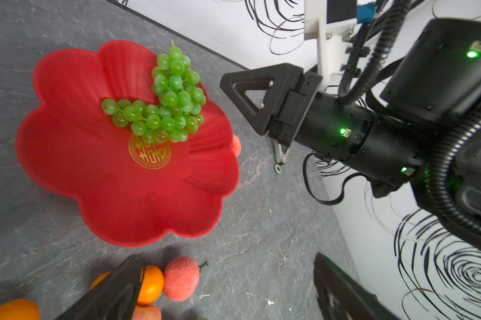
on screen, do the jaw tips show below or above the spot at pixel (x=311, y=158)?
In the picture, the jaw tips are below the spot at pixel (x=311, y=158).
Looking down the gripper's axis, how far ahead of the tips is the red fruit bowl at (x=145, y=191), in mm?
Projected onto the approach axis, the distance from the fingertips to the red fruit bowl comes to 136 mm.
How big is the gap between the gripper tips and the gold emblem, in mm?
The gold emblem sits 210 mm from the gripper's fingertips.
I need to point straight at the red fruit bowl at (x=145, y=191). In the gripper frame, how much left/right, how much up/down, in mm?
The sideways and vertical offset from the gripper's axis to the red fruit bowl at (x=145, y=191) is 108 mm left and 61 mm down.
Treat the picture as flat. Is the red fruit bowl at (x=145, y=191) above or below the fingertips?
The red fruit bowl at (x=145, y=191) appears above the fingertips in the picture.
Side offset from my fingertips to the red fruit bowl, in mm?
I need to move sideways to line up with the red fruit bowl, and the move is 108 mm left.
